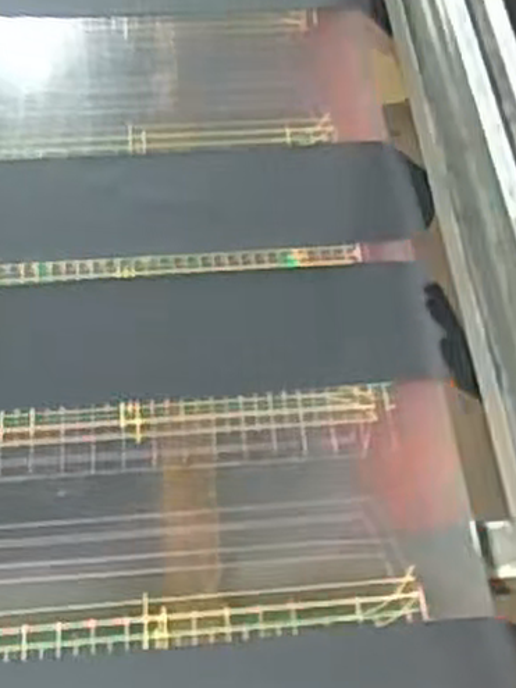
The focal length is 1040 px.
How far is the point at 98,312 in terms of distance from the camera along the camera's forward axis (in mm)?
750

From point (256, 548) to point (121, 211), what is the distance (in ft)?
0.91

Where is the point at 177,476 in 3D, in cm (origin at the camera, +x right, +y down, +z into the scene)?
(-5.2, 8.5, 67.9)

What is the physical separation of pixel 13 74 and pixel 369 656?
1.778 feet

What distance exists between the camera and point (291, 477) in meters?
0.68

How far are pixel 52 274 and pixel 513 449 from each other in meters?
0.35

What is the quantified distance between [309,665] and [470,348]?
266 millimetres

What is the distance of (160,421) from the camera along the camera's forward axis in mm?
696

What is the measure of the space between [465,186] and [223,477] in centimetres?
31.5

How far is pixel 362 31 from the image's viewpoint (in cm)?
91.7

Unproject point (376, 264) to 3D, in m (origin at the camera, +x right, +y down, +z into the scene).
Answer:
(0.089, -0.060, 0.782)

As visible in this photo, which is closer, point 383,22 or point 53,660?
point 53,660

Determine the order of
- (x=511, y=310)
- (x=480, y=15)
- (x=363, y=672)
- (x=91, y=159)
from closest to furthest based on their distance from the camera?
(x=363, y=672)
(x=511, y=310)
(x=91, y=159)
(x=480, y=15)

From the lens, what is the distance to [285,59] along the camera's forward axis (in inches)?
34.85

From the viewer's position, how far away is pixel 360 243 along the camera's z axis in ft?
2.61

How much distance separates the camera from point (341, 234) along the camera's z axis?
31.36 inches

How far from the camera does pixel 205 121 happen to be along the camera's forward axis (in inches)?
33.48

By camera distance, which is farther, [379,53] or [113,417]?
[379,53]

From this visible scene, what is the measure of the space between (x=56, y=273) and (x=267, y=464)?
21.7 centimetres

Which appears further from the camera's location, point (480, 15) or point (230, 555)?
point (480, 15)

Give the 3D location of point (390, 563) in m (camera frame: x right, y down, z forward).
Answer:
(0.083, 0.137, 0.653)

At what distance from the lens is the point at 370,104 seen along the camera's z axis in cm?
86.3

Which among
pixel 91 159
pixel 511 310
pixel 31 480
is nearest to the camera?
pixel 31 480
